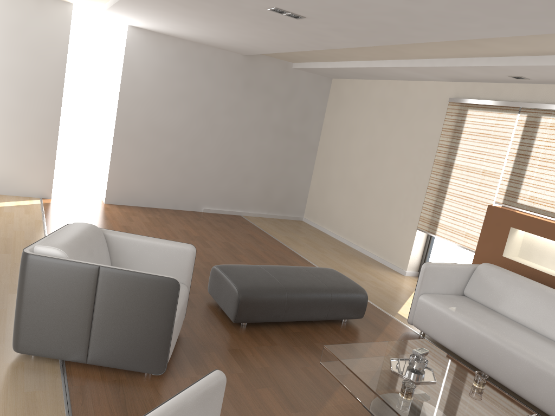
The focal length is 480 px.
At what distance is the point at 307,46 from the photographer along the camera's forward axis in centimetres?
539

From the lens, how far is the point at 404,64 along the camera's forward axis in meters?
5.49

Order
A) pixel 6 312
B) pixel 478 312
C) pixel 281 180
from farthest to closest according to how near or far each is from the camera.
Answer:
pixel 281 180, pixel 478 312, pixel 6 312

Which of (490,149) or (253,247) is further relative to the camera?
(253,247)

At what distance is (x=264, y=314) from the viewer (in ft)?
12.5

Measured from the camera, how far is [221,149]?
7577 millimetres

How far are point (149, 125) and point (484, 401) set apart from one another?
5.69m

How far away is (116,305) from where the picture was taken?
2.74 m

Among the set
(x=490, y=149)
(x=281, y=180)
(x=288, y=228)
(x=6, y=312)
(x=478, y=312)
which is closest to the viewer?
(x=6, y=312)

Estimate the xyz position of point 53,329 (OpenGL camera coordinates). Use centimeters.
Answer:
(-128, -69, -276)

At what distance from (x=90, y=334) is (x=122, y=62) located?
4.90 metres

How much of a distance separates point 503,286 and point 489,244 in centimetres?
92

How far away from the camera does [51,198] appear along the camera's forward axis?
666 centimetres

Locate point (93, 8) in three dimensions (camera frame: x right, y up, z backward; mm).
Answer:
(-2404, 2603, -6280)

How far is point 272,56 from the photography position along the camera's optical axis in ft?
24.6

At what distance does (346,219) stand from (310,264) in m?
1.77

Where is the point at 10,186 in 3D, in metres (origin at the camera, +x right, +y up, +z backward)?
(-3.54, 0.28, -6.36)

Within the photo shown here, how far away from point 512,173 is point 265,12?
303 cm

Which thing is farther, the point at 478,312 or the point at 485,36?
the point at 478,312

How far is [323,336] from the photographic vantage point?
3.94 m

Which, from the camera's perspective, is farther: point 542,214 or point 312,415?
point 542,214

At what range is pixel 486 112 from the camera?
5389 millimetres

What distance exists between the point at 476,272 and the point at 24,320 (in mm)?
3798
